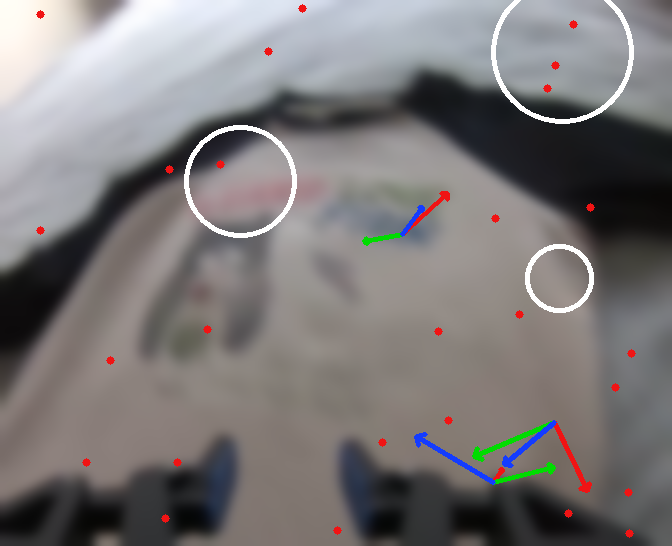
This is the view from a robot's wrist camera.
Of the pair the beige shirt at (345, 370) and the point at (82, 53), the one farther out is the point at (82, 53).
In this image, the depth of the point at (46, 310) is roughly 31.1 centimetres.
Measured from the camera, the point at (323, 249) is 27.9 centimetres away.
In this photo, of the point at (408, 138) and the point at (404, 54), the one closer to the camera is the point at (408, 138).
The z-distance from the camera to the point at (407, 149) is 32.6 centimetres.
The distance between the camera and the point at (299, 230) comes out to 29.7 centimetres.
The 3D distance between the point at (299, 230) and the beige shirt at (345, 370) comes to 11.0 centimetres.
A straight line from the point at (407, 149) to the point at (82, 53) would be 122.6 centimetres long.
